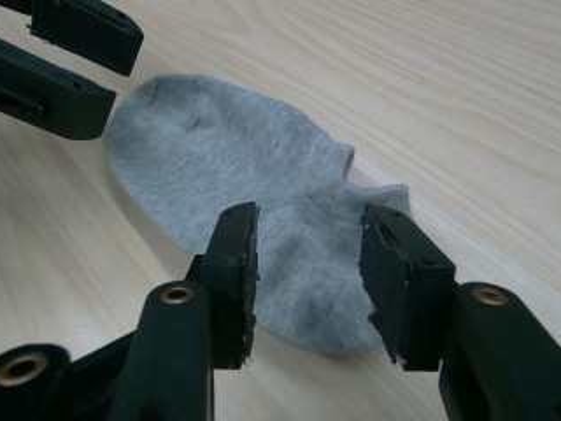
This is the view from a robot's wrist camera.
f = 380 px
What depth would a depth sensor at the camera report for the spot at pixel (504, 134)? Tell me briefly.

181 millimeters from the camera.

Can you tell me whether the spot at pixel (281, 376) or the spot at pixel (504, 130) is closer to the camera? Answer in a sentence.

I'd say the spot at pixel (281, 376).

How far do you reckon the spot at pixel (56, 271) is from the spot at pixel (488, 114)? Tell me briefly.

Just about 218 millimeters.

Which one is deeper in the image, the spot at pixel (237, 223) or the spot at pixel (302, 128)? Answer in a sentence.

I'd go with the spot at pixel (302, 128).

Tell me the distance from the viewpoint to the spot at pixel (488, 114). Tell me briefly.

Somewhere near 188 millimeters.

